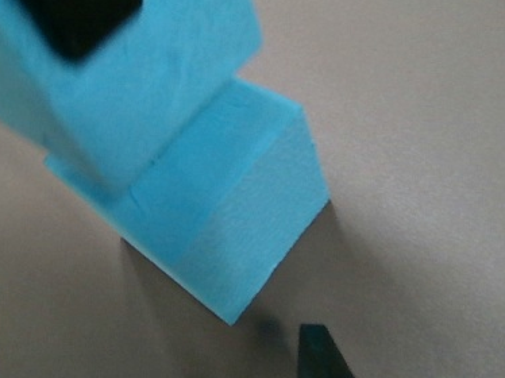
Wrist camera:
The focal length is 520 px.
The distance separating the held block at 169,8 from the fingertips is 102 mm.
